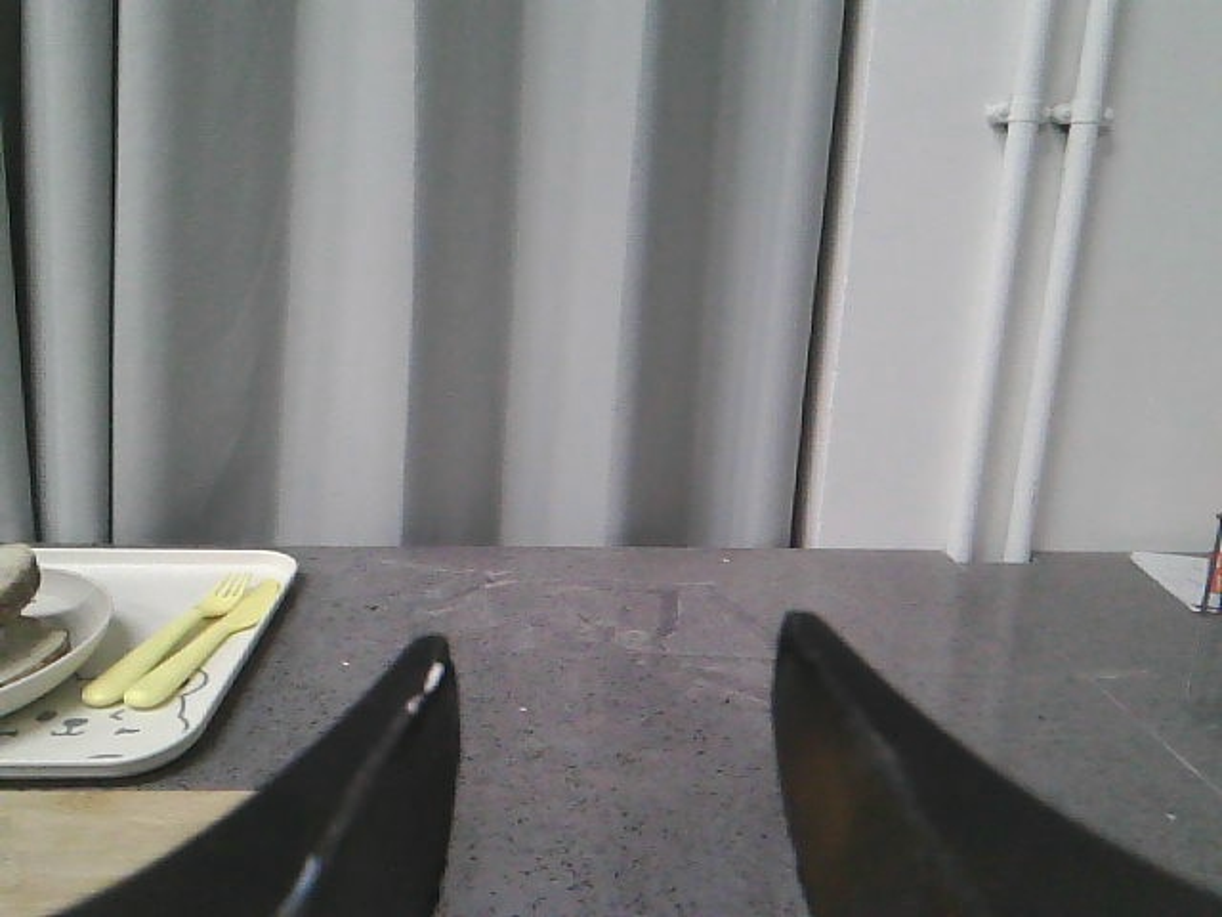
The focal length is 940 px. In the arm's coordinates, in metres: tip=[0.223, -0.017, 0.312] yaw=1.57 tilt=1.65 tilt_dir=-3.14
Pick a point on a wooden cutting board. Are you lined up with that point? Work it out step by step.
Wooden cutting board: at (69, 841)
Going straight down, the gripper lands: below the picture
Gap right in the picture ≈ -0.219 m
Gap up in the picture ≈ 0.216 m
Picture right, in the arm's axes = (cos(yaw), sin(yaw)) = (cos(1.57), sin(1.57)) = (0.001, 1.000)
Picture up, in the arm's axes = (-sin(yaw), cos(yaw)) = (-1.000, 0.001)
Move = gap right * picture right + gap up * picture up = -0.219 * (0.001, 1.000) + 0.216 * (-1.000, 0.001) = (-0.216, -0.219) m
Target = tip + move = (0.223, -0.017) + (-0.216, -0.219) = (0.007, -0.236) m
Length of the move = sqrt((-0.216)^2 + (-0.219)^2) = 0.308 m
Lined up (within 0.02 m)? 0.308 >= 0.02, so no
